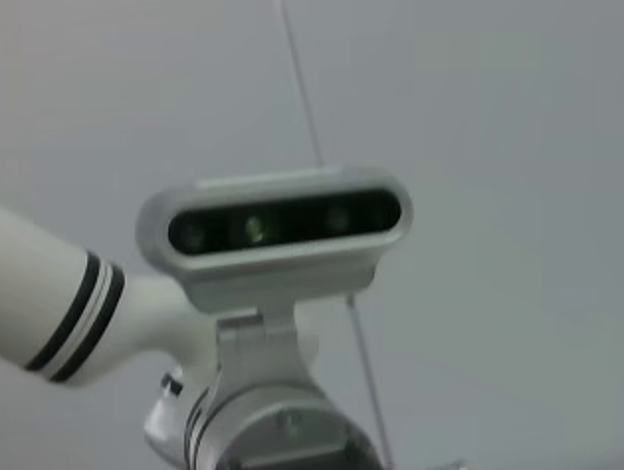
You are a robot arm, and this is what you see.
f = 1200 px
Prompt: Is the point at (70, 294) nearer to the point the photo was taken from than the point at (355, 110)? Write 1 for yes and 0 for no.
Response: 1

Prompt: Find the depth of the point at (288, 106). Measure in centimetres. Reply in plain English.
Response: By my estimate, the point at (288, 106) is 90.7cm from the camera.

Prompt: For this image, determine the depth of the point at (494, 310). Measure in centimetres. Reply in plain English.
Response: The camera is separated from the point at (494, 310) by 91.8cm.

